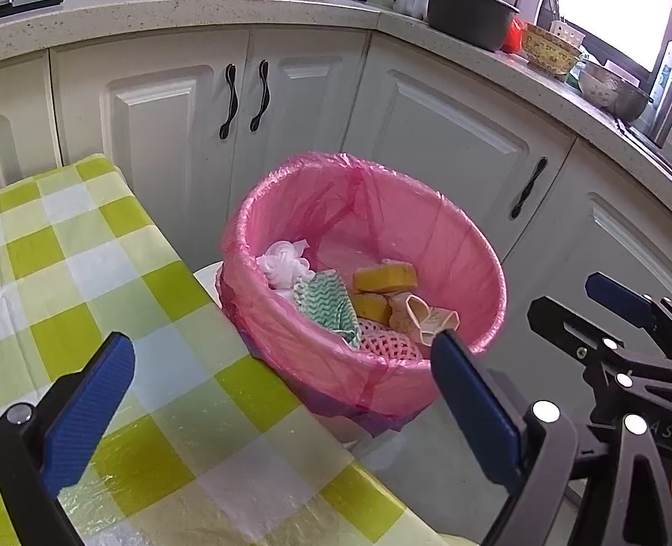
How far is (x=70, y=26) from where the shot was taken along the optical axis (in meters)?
0.239

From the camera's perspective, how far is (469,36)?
21.20 inches

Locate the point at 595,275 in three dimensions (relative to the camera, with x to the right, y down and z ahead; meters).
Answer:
(0.180, 0.007, 0.210)

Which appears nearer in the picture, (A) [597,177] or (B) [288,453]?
(B) [288,453]

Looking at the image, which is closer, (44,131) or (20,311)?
(20,311)

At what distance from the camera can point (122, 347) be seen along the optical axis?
0.097 m

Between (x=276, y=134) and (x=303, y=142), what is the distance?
90 millimetres

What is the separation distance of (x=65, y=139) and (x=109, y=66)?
108 mm

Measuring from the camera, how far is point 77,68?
29.7 cm

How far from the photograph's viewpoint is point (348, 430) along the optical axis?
274 mm

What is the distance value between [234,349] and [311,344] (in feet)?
0.284

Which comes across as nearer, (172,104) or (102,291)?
(102,291)

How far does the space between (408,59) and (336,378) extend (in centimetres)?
61.8

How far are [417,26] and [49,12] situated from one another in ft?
1.891

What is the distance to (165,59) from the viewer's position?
38.1 cm

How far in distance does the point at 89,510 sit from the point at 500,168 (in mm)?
713

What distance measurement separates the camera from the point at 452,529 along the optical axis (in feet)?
2.420

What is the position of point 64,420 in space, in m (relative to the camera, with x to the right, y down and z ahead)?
(-0.060, 0.037, 0.064)

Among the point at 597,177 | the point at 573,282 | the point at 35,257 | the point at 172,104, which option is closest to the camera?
the point at 35,257

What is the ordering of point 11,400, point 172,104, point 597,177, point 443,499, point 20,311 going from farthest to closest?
point 443,499, point 597,177, point 172,104, point 20,311, point 11,400

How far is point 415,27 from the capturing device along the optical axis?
0.550 metres

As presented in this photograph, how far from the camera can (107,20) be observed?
266 mm

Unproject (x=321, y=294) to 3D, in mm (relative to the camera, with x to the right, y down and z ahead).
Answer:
(-14, 22, 377)
